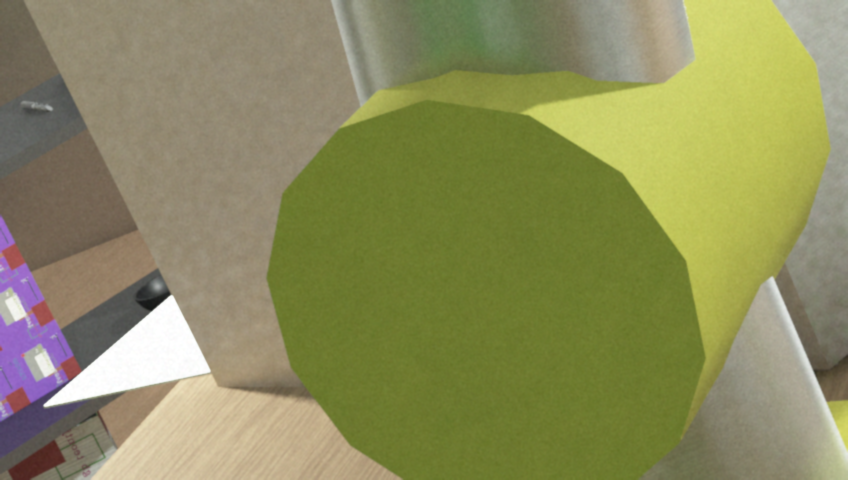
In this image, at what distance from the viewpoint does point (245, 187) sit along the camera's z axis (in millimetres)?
909

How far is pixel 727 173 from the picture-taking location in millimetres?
534

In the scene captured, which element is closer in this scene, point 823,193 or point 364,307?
point 364,307

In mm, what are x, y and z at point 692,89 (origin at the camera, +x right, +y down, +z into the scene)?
(59, -33, 539)

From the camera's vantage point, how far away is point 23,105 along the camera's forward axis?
8.535 ft

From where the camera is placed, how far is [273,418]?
934mm

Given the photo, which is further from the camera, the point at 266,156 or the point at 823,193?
the point at 266,156

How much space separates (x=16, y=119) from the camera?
2.58 meters

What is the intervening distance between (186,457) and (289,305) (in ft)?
1.31

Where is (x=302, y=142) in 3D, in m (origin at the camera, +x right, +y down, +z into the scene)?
(-0.043, -0.035, 0.867)

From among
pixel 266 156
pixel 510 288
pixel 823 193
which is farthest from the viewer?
pixel 266 156

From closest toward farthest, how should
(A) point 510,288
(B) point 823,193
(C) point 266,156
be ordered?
(A) point 510,288, (B) point 823,193, (C) point 266,156

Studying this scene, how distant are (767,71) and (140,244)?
3.61 metres

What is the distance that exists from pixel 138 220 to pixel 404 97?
47.0 cm

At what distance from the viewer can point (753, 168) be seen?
0.55 metres

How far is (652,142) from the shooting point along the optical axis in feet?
1.69

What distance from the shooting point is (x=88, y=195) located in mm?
4236

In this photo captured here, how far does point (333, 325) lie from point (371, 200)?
0.113 feet

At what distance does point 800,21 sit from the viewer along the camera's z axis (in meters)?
0.74

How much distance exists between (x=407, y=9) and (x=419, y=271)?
57 mm

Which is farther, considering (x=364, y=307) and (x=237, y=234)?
(x=237, y=234)

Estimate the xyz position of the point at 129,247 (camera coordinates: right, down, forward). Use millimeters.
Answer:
(-502, 13, 4153)

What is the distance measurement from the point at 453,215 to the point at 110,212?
3.76 metres
